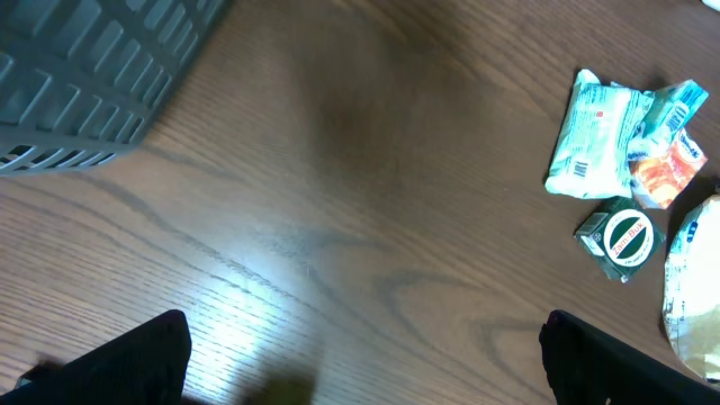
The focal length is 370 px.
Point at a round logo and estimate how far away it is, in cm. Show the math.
Location: (628, 230)
Opposite edges: (628, 209), (628, 266)
Apparent size = 266 - 209 = 57 px
True size ~ 5.5 cm
Depth = focal length * true size / apparent size = 370 * 5.5 / 57 = 35.7 cm
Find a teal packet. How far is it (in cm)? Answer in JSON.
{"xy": [681, 99], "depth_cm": 33.1}
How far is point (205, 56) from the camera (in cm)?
31.5
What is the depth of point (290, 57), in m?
0.33
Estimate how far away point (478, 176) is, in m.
0.35
